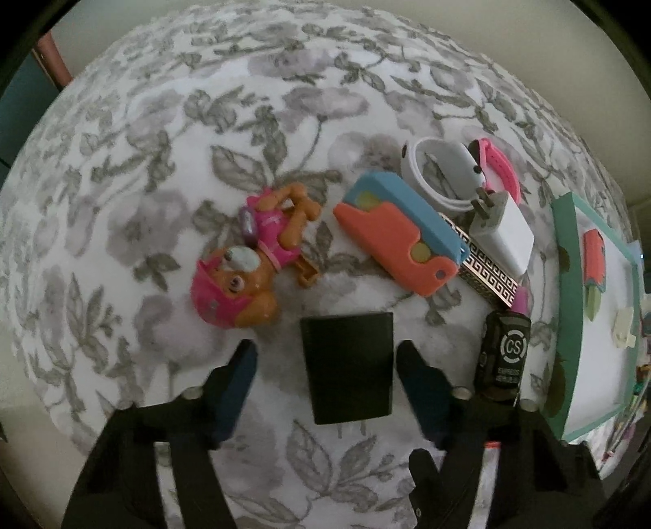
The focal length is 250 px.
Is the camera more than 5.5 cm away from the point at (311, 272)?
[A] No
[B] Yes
B
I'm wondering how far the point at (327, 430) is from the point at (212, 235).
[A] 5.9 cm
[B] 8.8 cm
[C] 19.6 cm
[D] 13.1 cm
D
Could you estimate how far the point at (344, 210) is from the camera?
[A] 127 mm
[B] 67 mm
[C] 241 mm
A
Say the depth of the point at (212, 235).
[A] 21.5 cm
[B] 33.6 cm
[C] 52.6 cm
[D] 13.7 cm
D
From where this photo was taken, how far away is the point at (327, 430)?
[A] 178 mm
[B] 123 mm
B
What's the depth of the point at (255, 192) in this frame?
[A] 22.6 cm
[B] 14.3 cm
B
